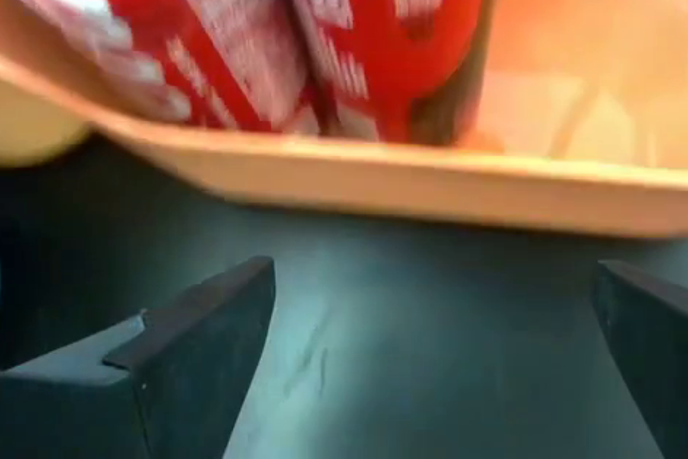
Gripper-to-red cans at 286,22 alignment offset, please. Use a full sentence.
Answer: To line the gripper up with the red cans at 286,22, it should move 1.7 inches left and 2.3 inches up.
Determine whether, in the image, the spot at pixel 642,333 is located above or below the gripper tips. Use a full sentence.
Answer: The spot at pixel 642,333 appears below the gripper tips in the image.
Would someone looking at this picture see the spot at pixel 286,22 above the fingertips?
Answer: Yes.
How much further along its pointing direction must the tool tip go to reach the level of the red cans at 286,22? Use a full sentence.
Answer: The gripper's remaining advance to be level with the red cans at 286,22 is 2.4 inches.
